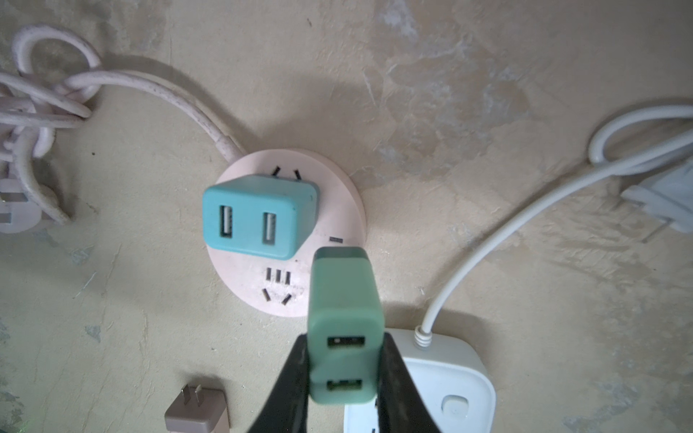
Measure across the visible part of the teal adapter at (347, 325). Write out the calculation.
Physical size ≈ 2.5 cm
Edges: (307, 324), (384, 326)
Size in the image = √((384 - 307)² + (326 - 324)²) = 77 px
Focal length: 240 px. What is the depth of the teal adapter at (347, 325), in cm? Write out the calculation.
Distance from the camera = focal length × physical size / size in the image = 240 × 2.5 / 77 = 7.8 cm
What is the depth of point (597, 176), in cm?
13.8
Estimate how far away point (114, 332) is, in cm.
21.9
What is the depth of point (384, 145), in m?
0.157
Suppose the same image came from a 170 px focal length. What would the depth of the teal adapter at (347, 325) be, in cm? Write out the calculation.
Distance from the camera = focal length × physical size / size in the image = 170 × 2.5 / 77 = 5.5 cm
